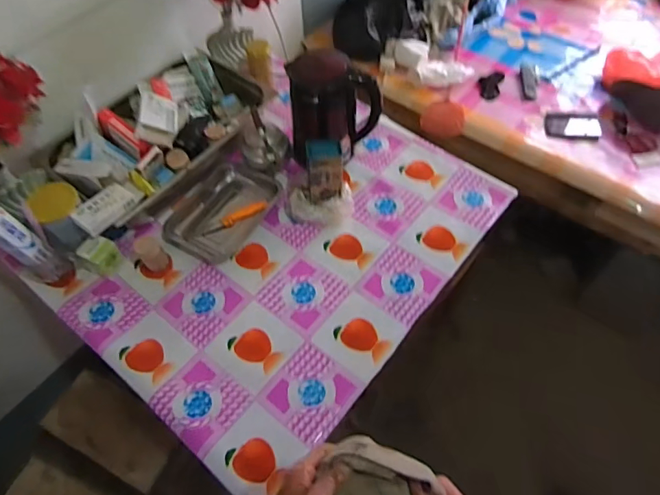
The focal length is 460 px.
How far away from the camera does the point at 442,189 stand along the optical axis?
44.15 inches

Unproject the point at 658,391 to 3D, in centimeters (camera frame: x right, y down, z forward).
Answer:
(119.4, 52.4, 166.9)

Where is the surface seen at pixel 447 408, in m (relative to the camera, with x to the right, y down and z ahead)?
(0.441, 0.603, 1.723)

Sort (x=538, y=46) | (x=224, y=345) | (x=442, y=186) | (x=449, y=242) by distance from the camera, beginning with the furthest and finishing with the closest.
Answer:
(x=538, y=46)
(x=442, y=186)
(x=449, y=242)
(x=224, y=345)

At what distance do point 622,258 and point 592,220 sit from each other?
0.290m

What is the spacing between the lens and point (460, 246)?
3.333 feet

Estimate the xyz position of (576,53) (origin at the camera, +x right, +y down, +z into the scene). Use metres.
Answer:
(0.924, -0.729, 1.723)

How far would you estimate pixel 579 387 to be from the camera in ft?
5.693

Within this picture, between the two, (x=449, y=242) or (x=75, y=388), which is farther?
(x=75, y=388)

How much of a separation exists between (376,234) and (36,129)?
82.8cm

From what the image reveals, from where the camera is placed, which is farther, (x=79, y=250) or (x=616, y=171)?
(x=616, y=171)

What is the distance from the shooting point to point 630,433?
1.698 m

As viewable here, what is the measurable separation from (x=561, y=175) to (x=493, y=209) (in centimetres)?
46.6

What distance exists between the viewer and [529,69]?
1.625m

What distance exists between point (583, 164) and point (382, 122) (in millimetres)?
651

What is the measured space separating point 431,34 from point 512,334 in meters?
1.175

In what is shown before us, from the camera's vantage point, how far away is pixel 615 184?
51.85 inches

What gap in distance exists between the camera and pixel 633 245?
4.688ft

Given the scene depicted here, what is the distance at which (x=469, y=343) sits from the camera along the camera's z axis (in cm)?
177.0

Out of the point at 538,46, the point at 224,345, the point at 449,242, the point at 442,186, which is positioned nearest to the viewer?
the point at 224,345

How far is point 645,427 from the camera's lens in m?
1.683

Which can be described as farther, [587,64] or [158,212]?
[587,64]

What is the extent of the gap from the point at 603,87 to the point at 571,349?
0.945m
